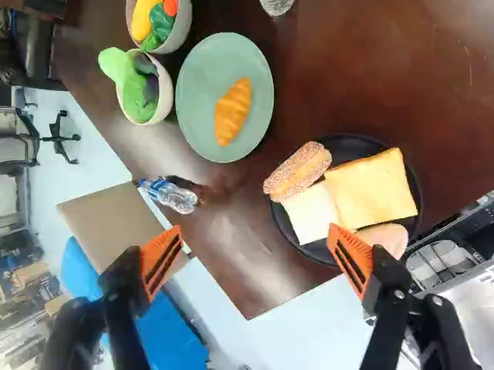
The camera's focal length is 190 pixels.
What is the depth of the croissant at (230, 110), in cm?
36.7
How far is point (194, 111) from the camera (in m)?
0.444
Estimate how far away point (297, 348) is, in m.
1.449
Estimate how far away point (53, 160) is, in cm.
252.9
